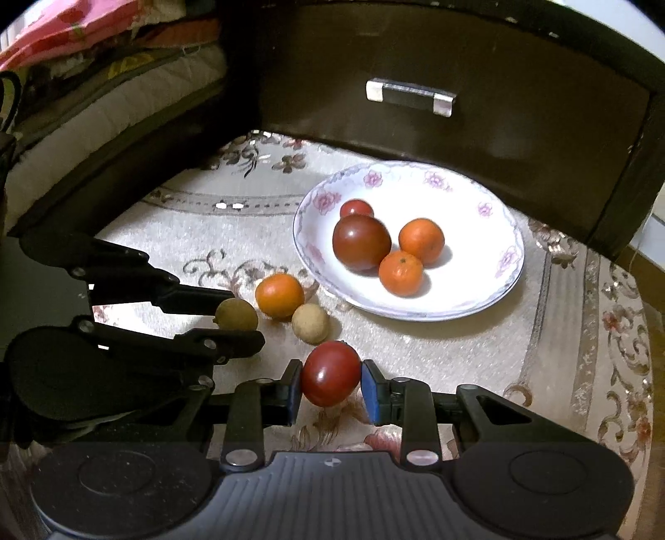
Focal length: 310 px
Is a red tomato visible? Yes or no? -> yes
